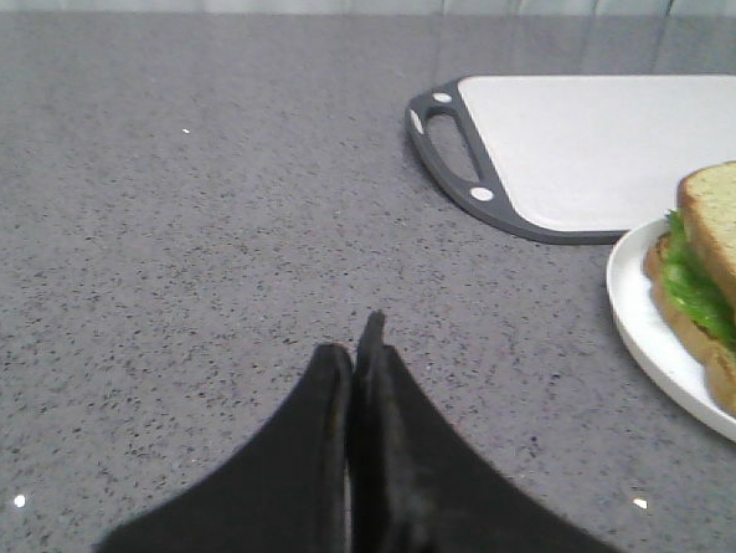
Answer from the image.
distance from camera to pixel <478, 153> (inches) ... 18.3
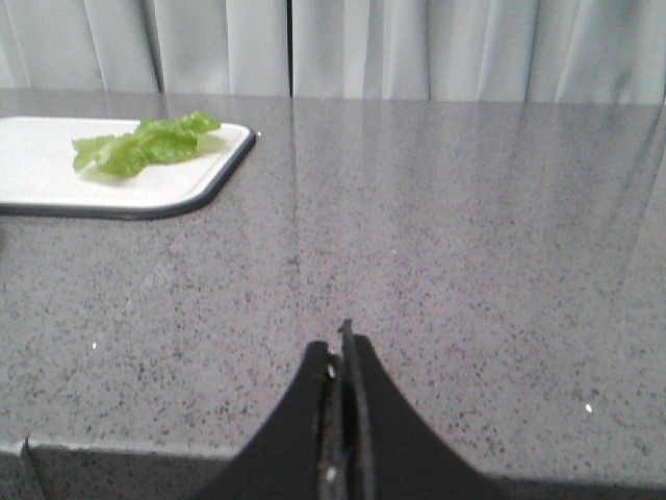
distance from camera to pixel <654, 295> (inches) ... 11.5
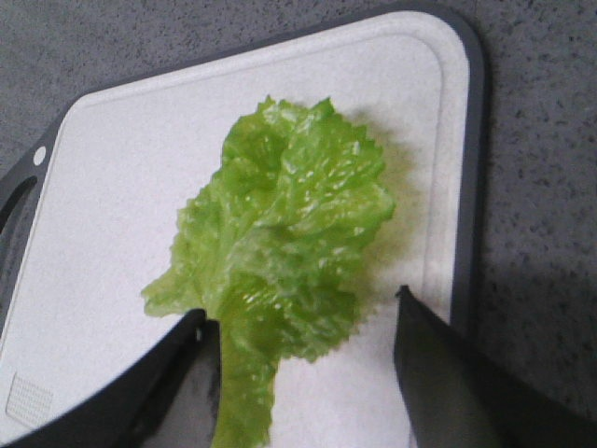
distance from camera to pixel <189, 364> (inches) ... 3.6
